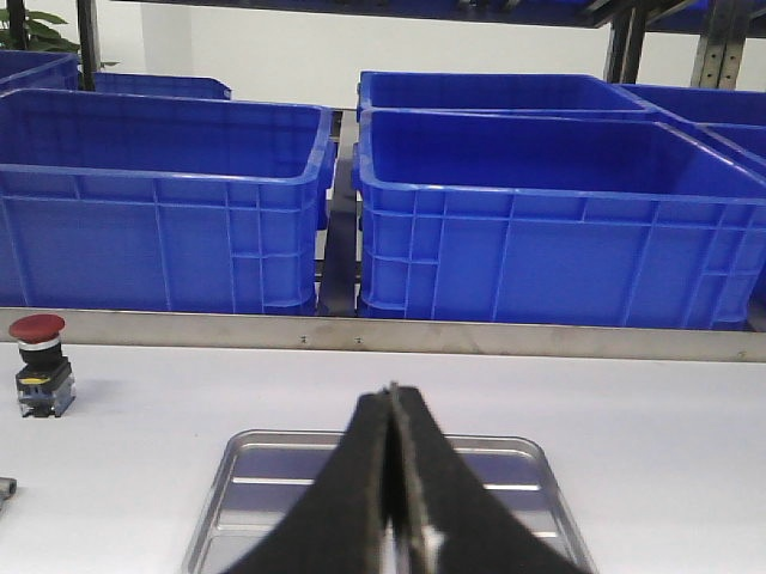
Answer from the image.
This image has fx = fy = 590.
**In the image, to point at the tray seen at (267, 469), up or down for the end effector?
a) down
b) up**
a) down

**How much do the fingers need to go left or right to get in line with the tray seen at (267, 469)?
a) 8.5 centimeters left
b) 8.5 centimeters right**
a) 8.5 centimeters left

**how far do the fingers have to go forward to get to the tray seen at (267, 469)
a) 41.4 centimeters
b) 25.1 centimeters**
b) 25.1 centimeters

